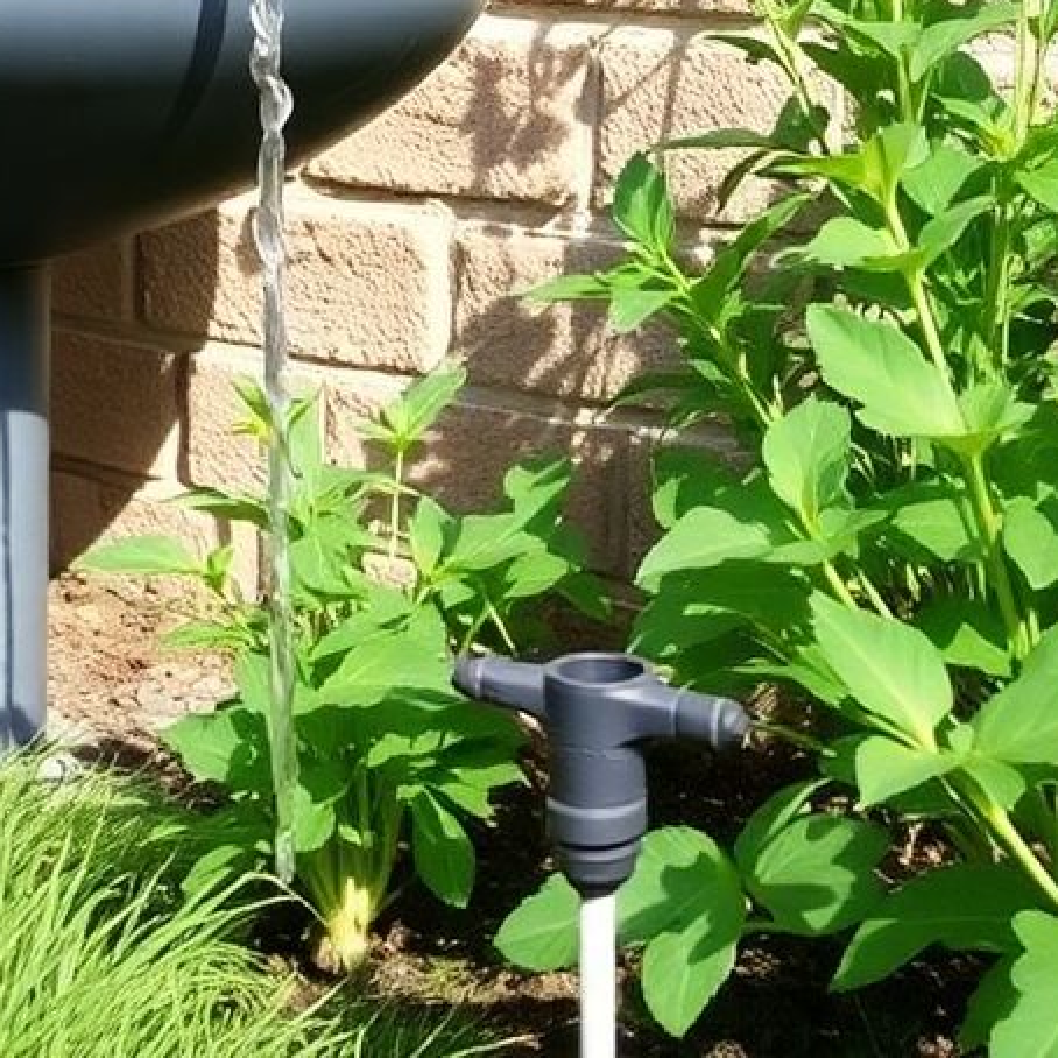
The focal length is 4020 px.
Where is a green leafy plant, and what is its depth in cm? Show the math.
Pixel: (367, 665)
Edge pixels: (315, 958), (429, 376)
Span in pixels = sqrt((429 - 315)^2 + (958 - 376)^2) = 593 px
Physical span ≈ 17.0 cm
Depth = focal length * physical span / span in pixels = 4020 * 17.0 / 593 = 115.2 cm
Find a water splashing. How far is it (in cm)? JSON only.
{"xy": [266, 234], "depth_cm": 113.9}
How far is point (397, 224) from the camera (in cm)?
142.9
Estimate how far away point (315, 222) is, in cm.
146.1
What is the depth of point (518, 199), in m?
1.392
